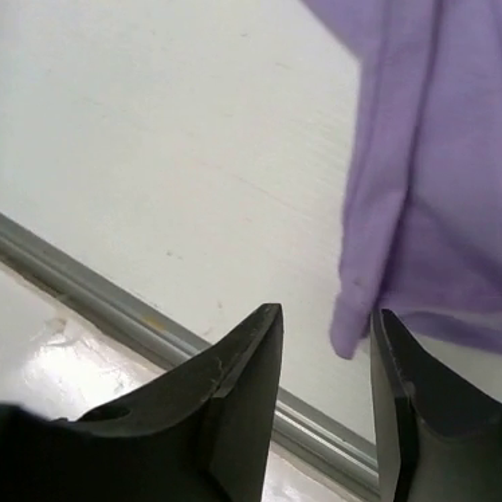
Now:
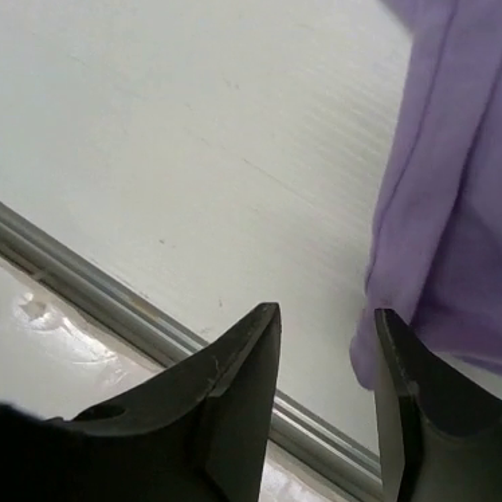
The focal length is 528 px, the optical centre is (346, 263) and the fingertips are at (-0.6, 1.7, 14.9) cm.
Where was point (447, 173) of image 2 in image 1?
[395, 169]
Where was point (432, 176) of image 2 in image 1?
[383, 171]
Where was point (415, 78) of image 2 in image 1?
[364, 94]
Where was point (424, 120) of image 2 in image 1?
[374, 126]
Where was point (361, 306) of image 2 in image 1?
[336, 291]
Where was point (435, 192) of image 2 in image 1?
[387, 185]
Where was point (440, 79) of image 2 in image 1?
[382, 92]
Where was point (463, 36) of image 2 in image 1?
[395, 58]
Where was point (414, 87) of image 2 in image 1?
[363, 101]
